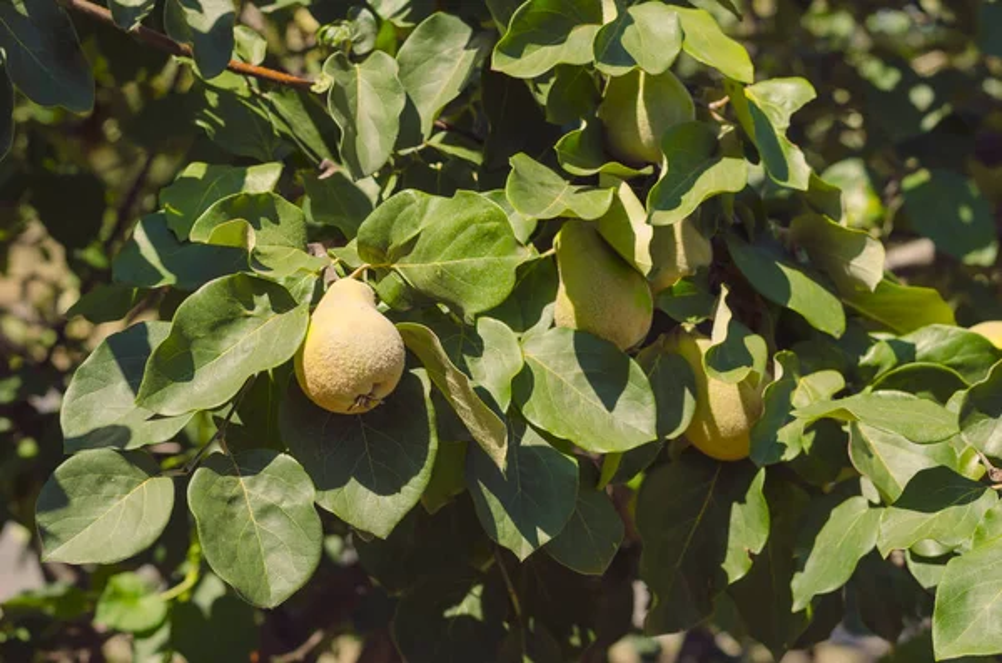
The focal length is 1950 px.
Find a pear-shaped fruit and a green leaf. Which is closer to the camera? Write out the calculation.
Pear-shaped fruit: pixel (349, 351), depth ≈ 106.6 cm
Green leaf: pixel (697, 535), depth ≈ 129.4 cm
Depths: 106.6 < 129.4
Closer: pear-shaped fruit
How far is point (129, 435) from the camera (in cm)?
112.8
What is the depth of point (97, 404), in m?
1.132
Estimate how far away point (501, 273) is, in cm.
114.0
